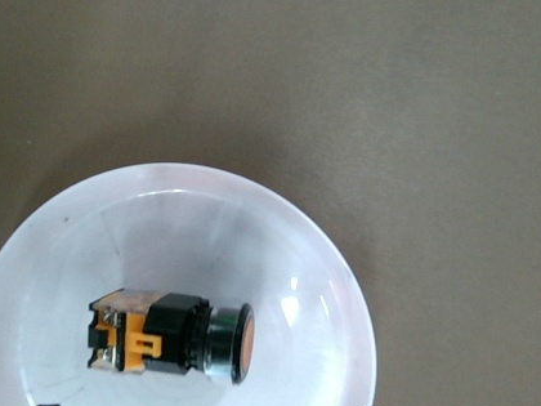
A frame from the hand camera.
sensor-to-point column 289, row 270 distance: 0.229 m.
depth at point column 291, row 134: 0.232 m.
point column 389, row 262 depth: 0.236 m.
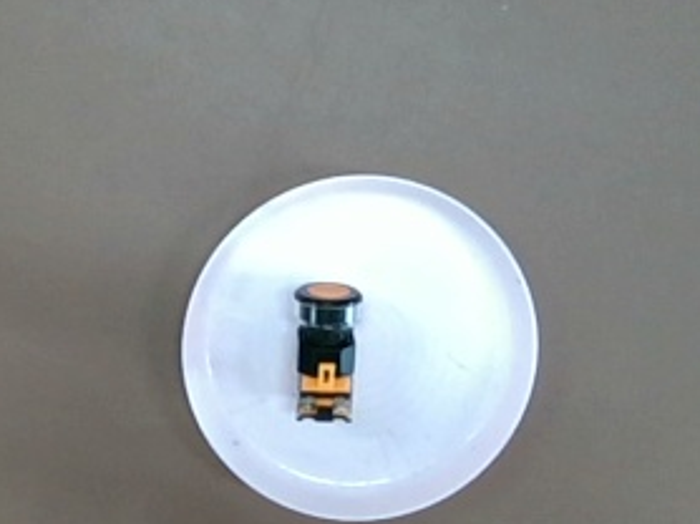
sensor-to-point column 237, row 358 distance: 0.525 m.
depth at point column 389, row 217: 0.520 m.
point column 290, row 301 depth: 0.524 m.
